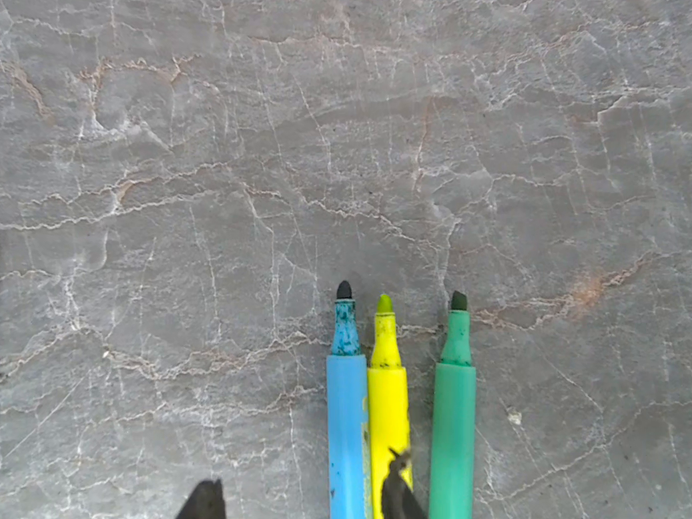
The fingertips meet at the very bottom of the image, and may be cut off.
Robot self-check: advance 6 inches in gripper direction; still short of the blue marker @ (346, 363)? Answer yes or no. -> No
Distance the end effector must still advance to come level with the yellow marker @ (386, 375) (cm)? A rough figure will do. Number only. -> 7
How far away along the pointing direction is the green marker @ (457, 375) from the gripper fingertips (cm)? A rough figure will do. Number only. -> 7
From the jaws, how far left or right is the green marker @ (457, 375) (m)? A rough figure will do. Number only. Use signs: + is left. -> -0.06
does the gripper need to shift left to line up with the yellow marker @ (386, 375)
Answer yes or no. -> No
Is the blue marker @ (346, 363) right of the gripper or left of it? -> right
